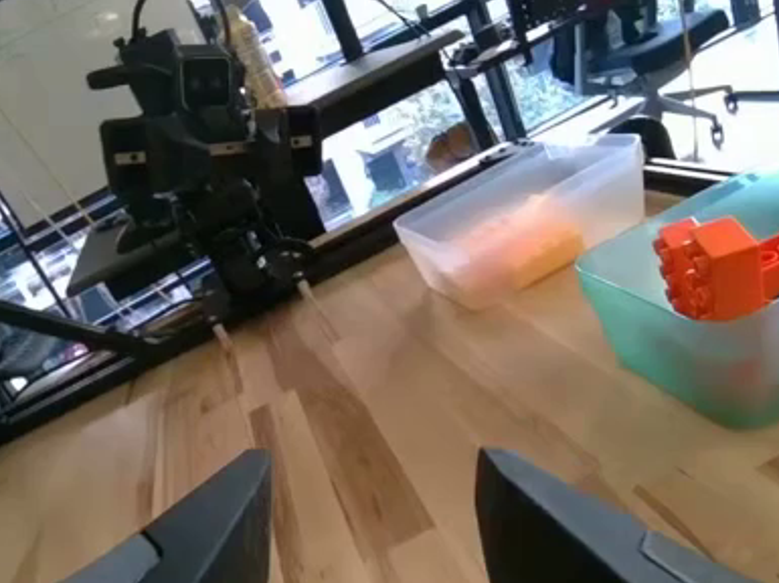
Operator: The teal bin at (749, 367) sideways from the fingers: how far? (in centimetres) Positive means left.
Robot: -17.7
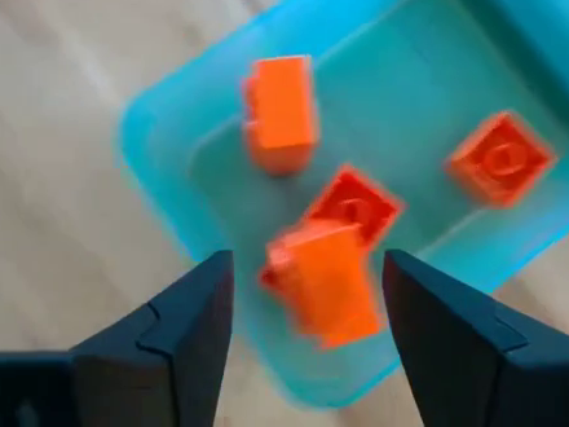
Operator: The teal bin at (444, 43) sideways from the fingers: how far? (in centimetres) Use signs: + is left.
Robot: -7.7
